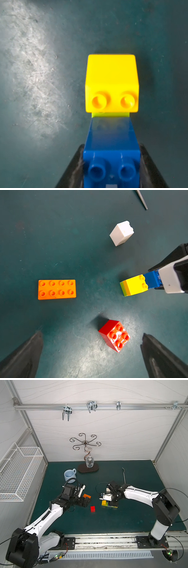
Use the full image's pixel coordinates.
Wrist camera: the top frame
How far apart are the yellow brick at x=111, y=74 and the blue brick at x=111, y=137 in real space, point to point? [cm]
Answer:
4 centimetres.
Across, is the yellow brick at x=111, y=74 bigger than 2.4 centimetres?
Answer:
Yes.
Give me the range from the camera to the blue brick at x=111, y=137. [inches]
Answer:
3 inches.
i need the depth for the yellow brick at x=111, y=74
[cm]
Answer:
9 centimetres.
